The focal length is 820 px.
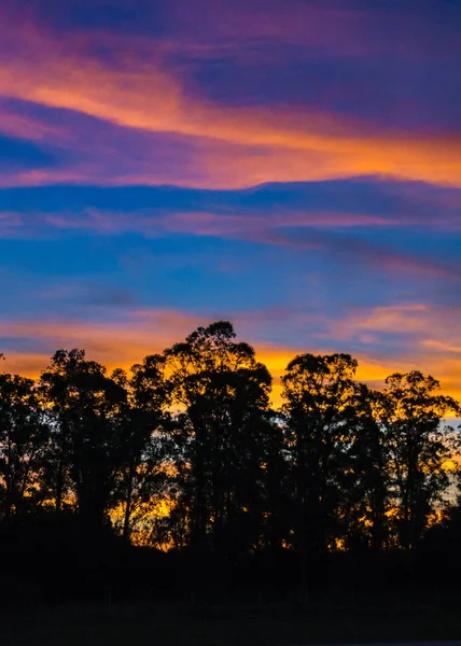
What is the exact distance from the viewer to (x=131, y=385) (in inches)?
2078

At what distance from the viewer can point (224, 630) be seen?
110ft

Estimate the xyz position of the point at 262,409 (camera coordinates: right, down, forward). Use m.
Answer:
(1.94, 5.29, 50.25)

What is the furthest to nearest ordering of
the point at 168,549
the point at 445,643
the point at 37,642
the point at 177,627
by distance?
the point at 168,549
the point at 177,627
the point at 37,642
the point at 445,643

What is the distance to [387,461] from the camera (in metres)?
53.5

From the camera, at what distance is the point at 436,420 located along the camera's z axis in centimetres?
5288

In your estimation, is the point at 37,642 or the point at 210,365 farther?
the point at 210,365

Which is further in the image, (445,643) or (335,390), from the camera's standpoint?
(335,390)

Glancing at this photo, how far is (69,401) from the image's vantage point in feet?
174

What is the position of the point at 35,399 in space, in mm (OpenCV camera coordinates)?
(-12406, 4887, 52312)

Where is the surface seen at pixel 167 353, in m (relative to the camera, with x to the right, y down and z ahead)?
(-4.00, 1.95, 52.31)

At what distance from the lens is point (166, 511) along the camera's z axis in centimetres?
5150

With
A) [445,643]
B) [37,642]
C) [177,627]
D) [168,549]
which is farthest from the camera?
[168,549]

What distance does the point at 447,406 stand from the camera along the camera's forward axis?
53.0m

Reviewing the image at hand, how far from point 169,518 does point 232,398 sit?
27.0ft

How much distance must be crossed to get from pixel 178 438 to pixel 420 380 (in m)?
16.2

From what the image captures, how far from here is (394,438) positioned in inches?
2101

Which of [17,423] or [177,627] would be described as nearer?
[177,627]

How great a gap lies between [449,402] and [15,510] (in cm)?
2795

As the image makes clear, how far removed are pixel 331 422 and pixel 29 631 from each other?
23.3 m

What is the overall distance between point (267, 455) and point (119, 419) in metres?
9.87

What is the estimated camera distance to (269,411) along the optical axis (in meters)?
50.0

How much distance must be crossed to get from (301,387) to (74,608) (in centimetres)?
1861
